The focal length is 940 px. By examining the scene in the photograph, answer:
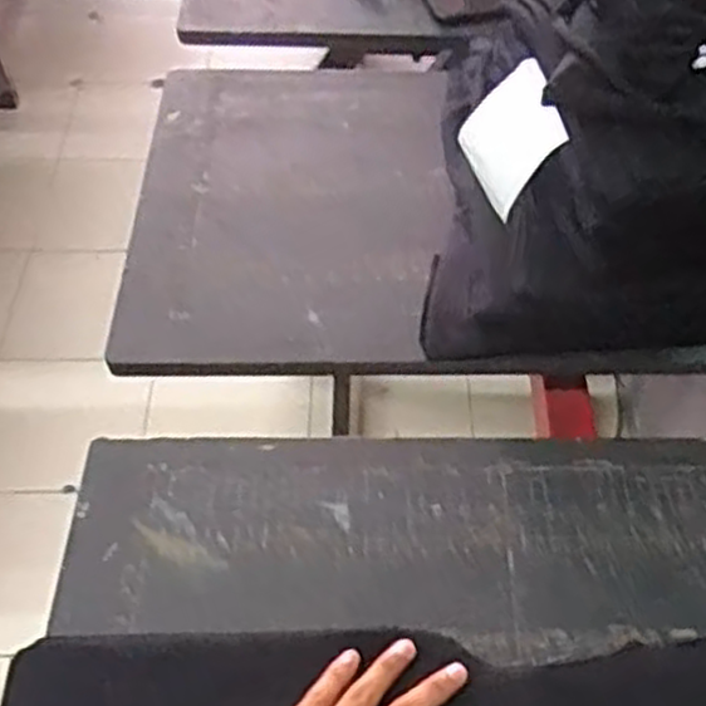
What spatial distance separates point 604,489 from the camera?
677 millimetres

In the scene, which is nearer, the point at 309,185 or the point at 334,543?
the point at 334,543

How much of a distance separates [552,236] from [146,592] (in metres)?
0.399

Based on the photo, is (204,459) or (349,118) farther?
(349,118)

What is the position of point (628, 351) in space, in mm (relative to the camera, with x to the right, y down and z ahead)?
(227, -2, 758)

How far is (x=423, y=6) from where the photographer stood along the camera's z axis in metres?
1.110

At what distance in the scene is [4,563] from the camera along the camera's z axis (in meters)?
1.777

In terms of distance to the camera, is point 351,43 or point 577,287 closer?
point 577,287

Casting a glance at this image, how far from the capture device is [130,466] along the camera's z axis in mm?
708

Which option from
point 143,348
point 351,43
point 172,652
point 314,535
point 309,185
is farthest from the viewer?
point 351,43

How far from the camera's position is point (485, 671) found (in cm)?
57.9

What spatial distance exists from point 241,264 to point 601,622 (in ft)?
1.506

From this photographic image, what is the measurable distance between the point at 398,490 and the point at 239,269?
29.3 centimetres

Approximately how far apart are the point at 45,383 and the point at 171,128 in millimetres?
1113

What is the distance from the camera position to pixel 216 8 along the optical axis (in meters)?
1.116

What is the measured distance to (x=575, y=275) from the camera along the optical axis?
2.336 feet

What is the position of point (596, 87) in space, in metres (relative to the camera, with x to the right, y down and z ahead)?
(0.180, -0.195, 0.698)

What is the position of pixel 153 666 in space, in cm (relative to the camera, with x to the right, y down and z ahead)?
(-12.6, 19.9, 59.3)

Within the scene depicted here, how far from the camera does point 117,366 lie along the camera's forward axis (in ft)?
2.557

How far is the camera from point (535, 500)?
67.4cm

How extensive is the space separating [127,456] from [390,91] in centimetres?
51.3

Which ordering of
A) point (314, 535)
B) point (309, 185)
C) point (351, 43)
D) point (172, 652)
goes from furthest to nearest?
1. point (351, 43)
2. point (309, 185)
3. point (314, 535)
4. point (172, 652)

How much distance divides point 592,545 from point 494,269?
0.240 m
